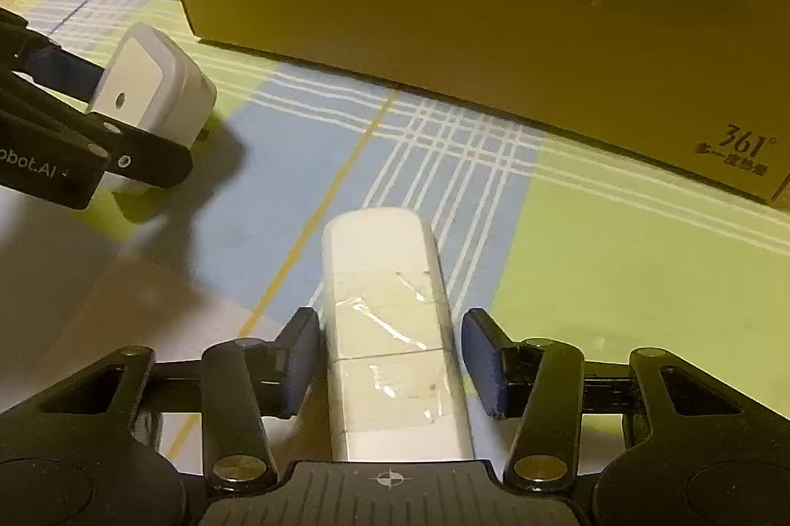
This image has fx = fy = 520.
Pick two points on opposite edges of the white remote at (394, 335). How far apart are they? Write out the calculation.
Real size ≈ 3.4 cm
Opposite edges: (327, 343), (451, 330)
Apparent size = √((451 - 327)² + (343 - 330)²) = 125 px
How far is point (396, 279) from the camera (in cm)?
14.7
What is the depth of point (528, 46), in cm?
19.5
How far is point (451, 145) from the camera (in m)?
0.22
